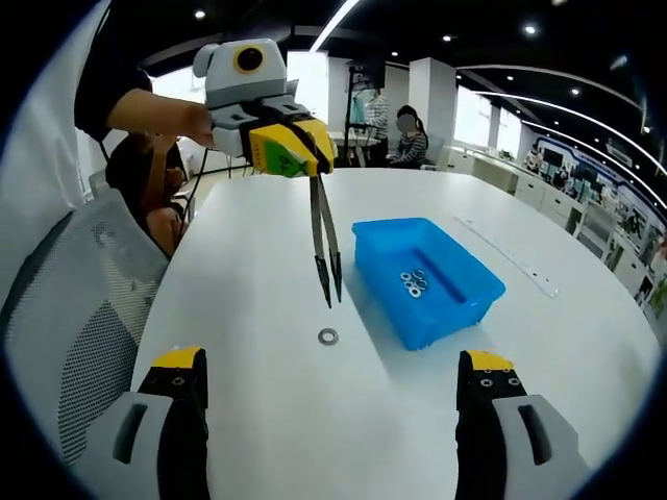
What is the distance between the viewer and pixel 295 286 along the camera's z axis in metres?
0.252

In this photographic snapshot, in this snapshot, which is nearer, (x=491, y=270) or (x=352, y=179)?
(x=491, y=270)

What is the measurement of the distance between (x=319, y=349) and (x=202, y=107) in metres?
0.278

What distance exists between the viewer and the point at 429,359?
0.566ft

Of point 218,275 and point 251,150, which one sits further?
point 218,275

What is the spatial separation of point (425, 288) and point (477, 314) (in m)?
0.078

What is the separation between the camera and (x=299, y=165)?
102 mm

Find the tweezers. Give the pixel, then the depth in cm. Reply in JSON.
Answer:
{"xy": [318, 208], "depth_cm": 12.3}

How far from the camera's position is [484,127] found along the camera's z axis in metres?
3.942

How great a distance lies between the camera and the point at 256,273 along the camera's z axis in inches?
10.56

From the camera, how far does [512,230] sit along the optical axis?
418 mm

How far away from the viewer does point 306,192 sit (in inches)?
20.85

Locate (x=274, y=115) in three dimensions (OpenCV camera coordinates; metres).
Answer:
(-0.048, -0.111, 0.146)

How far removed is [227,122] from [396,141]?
2.603 metres

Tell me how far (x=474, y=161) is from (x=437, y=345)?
3026 millimetres

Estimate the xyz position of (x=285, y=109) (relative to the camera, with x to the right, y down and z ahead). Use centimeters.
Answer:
(-3.9, -11.3, 14.2)

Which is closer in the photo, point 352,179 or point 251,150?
point 251,150

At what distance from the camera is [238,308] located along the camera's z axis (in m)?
0.218
